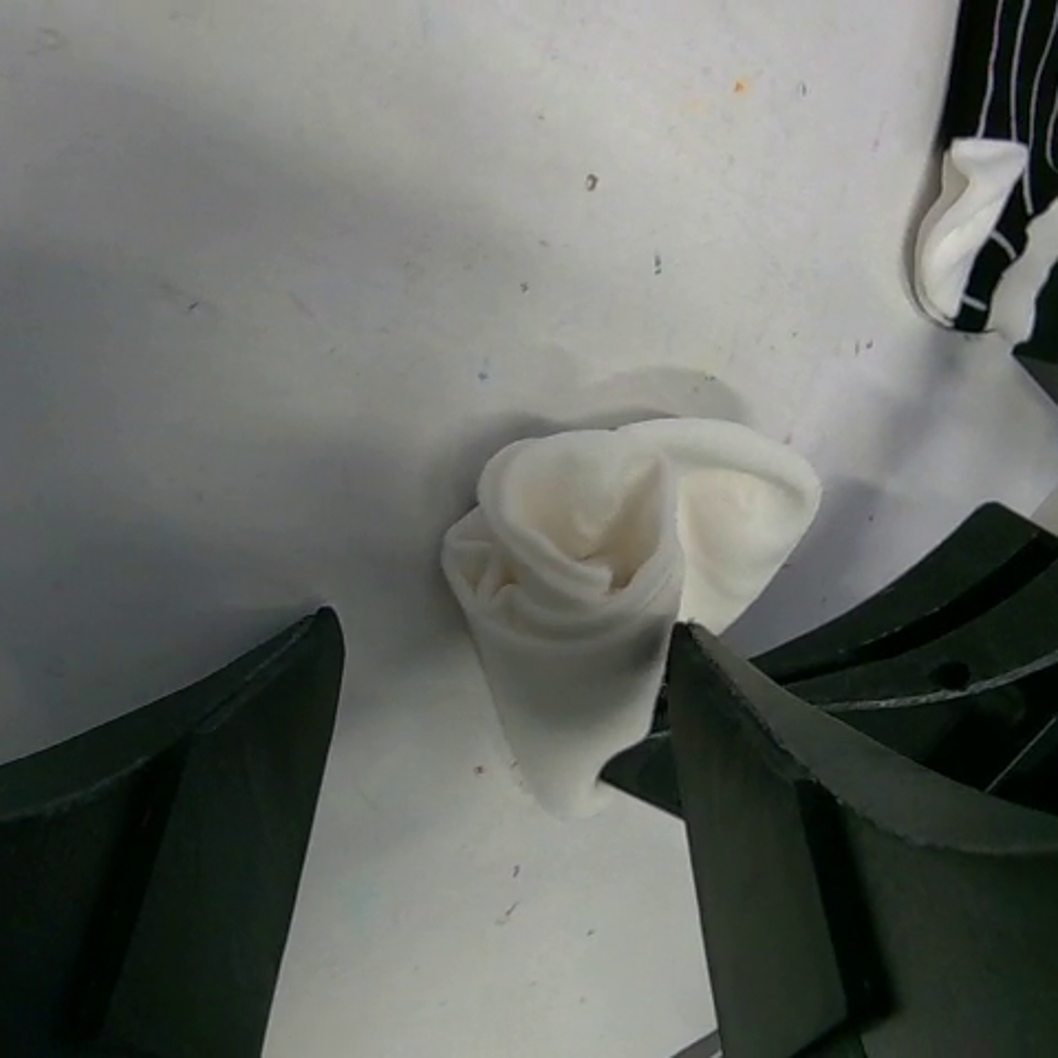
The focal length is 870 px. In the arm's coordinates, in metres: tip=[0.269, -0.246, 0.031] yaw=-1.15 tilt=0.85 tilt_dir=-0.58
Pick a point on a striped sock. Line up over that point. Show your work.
Striped sock: pixel (1026, 159)
Going straight down, the gripper lands at: (467, 617)
Gap right in the picture ≈ 0.192 m
Gap up in the picture ≈ 0.071 m
Picture right, in the arm's axes = (cos(yaw), sin(yaw)) = (cos(-1.15), sin(-1.15)) = (0.408, -0.913)
Picture up, in the arm's axes = (-sin(yaw), cos(yaw)) = (0.913, 0.408)
Move = gap right · picture right + gap up · picture up = 0.192 · (0.408, -0.913) + 0.071 · (0.913, 0.408) = (0.143, -0.146) m
Target = tip + move = (0.269, -0.246) + (0.143, -0.146) = (0.412, -0.392) m
Length of the move = √(0.143² + (-0.146)²) = 0.204 m
Lined up already (within 0.02 m)? 0.204 ≥ 0.02, so no
